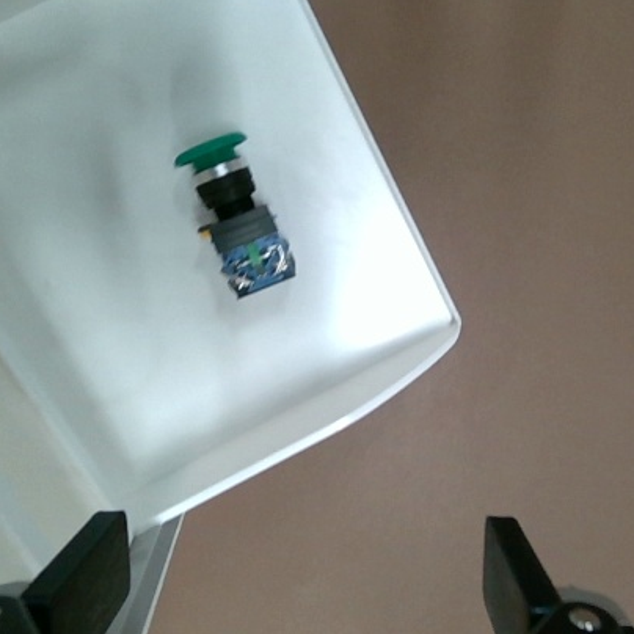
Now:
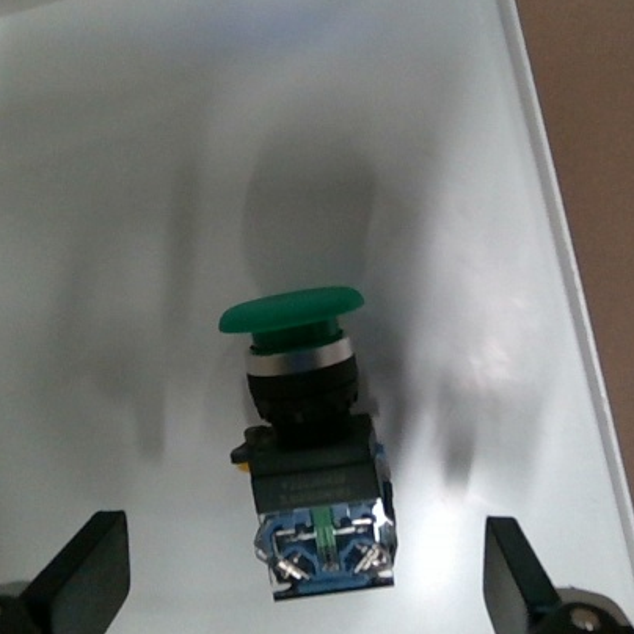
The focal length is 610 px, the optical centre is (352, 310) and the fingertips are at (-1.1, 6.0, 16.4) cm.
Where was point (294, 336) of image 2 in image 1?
[214, 161]
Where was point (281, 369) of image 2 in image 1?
[212, 177]
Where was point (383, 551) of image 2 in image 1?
[287, 261]
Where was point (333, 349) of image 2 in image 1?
[236, 162]
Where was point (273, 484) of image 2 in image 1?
[223, 237]
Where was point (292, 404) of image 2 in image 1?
[221, 193]
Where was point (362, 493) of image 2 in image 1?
[269, 230]
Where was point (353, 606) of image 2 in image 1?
[278, 292]
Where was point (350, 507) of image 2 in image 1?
[265, 240]
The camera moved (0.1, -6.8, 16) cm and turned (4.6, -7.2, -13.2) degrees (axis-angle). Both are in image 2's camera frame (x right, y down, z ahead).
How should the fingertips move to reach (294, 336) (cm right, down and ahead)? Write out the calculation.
In image 1: (214, 161)
Lens distortion: small
With the camera's turn undone = (214, 161) rotated by (-4.6, 7.2, 13.2) degrees = (324, 196)
Shift in y = 196 - 336 = -140 px
Pixels from centre = 196 - 310 = -114 px
Depth = (focal length * move down - pixels from centre * move ahead) / shift = (610 * (-6.8) - (-114) * 16) / (-140) = (-4148 - (-1824)) / (-140) = -2324 / (-140) = 16.6 cm
Right of the camera = (x - centre x) * depth / focal length = (294 - 352) * 16.6 / 610 = -1.6 cm
Down from the camera = (y - centre y) * depth / focal length = (336 - 310) * 16.6 / 610 = 0.7 cm
From the fingertips = (right, down, depth) - fingertips = (-1.6, 0.7, 16.6) - (-1.1, 6.0, 16.4) = (-0.5, -5.3, 0.2) cm
Is that point where the fingertips would close? no
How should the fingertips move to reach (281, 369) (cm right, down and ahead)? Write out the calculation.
In image 1: (212, 177)
Lens distortion: small
With the camera's turn undone = (212, 177) rotated by (-4.6, 7.2, 13.2) degrees = (319, 210)
Shift in y = 210 - 369 = -159 px
Pixels from centre = 210 - 310 = -100 px
Depth = (focal length * move down - pixels from centre * move ahead) / shift = (610 * (-6.8) - (-100) * 16) / (-159) = (-4148 - (-1600)) / (-159) = -2548 / (-159) = 16.0 cm
Right of the camera = (x - centre x) * depth / focal length = (281 - 352) * 16.0 / 610 = -1.9 cm
Down from the camera = (y - centre y) * depth / focal length = (369 - 310) * 16.0 / 610 = 1.5 cm
From the fingertips = (right, down, depth) - fingertips = (-1.9, 1.5, 16.0) - (-1.1, 6.0, 16.4) = (-0.8, -4.5, -0.4) cm
Is that point where the fingertips would close? no
